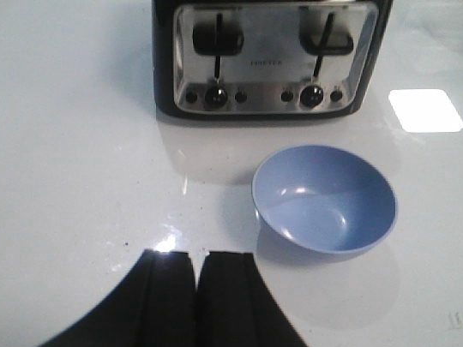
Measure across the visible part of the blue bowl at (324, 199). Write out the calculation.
Actual size ≈ 13.2 cm
Opposite edges: (255, 176), (394, 222)
Apparent size = √((394 − 255)² + (222 − 176)²) = 146 px
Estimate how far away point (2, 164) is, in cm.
50.0
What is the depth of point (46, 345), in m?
0.073
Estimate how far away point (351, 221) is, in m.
0.434
